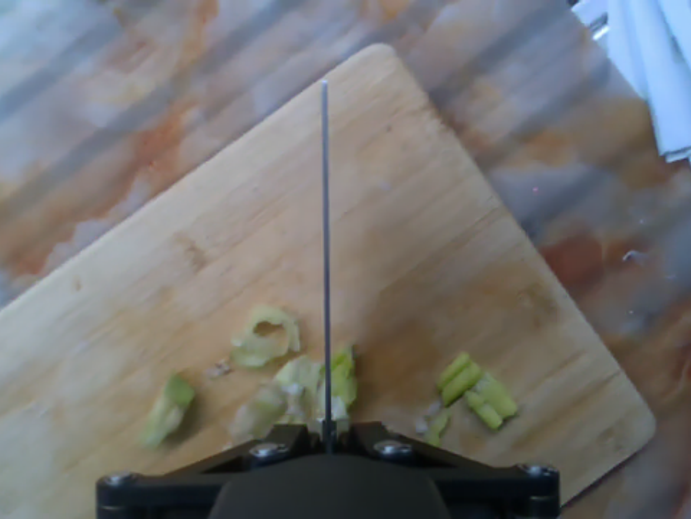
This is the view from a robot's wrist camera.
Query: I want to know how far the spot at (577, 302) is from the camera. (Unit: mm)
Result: It's 329 mm away.
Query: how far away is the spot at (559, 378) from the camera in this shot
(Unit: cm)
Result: I'd say 31 cm.
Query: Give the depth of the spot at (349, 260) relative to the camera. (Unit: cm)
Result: 30 cm, roughly.
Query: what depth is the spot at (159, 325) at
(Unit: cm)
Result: 30 cm, roughly.
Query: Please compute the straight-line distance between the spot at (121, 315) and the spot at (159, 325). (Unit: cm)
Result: ~2 cm
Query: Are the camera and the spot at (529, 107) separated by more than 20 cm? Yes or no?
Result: yes
